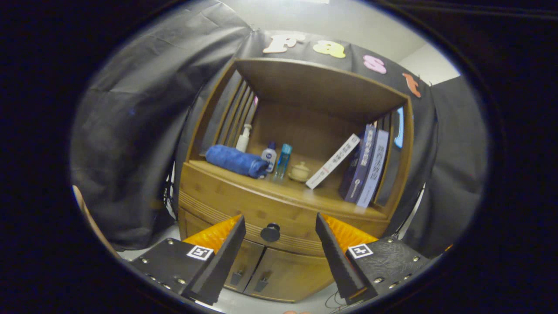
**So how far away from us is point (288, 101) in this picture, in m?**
0.566 m

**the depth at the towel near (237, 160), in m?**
0.354 m

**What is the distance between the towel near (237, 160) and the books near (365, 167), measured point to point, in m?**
0.352 m

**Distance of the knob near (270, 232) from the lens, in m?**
0.240 m

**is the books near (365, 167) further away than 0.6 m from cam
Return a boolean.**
false

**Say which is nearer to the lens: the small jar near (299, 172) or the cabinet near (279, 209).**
the cabinet

